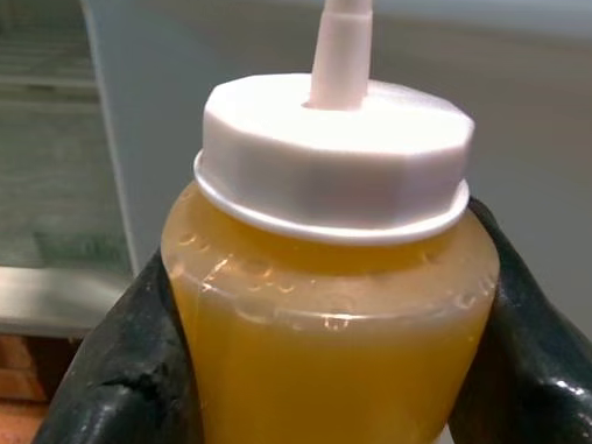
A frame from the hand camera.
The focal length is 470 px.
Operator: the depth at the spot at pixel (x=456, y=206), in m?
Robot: 0.063 m
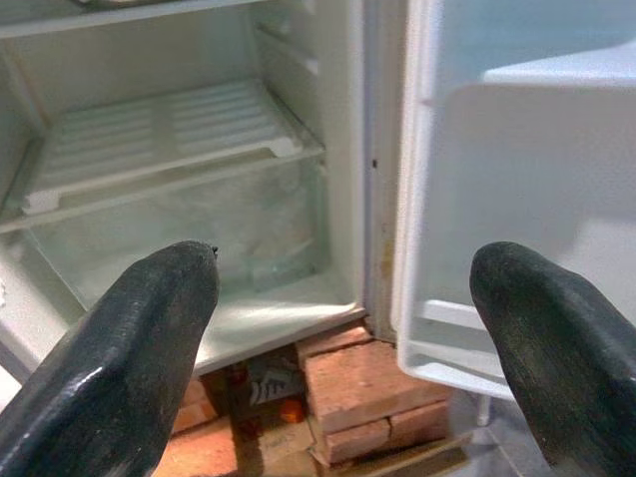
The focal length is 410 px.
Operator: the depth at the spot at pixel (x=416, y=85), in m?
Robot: 0.270 m
